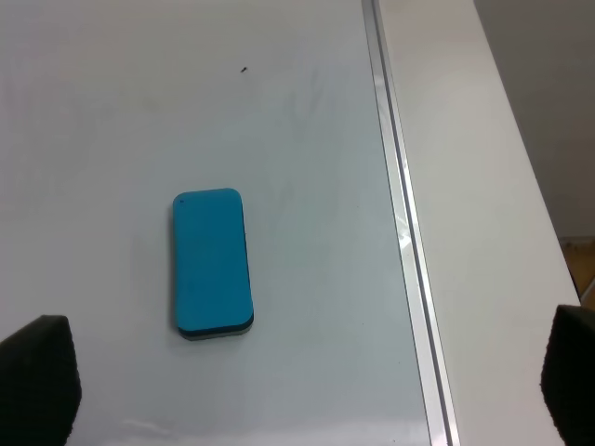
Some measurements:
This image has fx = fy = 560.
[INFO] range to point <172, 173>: 44.2 cm
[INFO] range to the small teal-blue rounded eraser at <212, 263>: 37.9 cm
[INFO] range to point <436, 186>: 44.6 cm
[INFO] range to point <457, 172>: 45.4 cm
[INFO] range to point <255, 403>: 34.9 cm
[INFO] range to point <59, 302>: 38.4 cm
